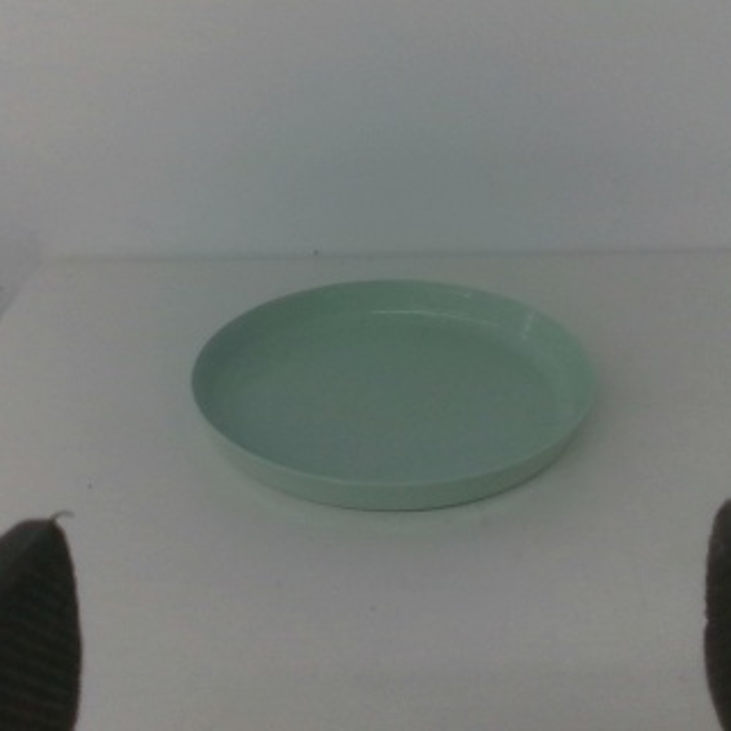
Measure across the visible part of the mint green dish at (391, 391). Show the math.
Real size ≈ 17.8 cm
Edge pixels: (195, 395), (592, 395)
Size in pixels = 592 − 195 = 397 px
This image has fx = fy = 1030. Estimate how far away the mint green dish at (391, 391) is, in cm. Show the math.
Depth = focal length × real size ÷ size in pixels = 1030 × 17.8 ÷ 397 = 46.2 cm
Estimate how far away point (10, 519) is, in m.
0.41
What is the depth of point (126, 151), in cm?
60.6
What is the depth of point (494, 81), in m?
0.59
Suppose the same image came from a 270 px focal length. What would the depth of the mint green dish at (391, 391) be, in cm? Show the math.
Depth = focal length × real size ÷ size in pixels = 270 × 17.8 ÷ 397 = 12.1 cm
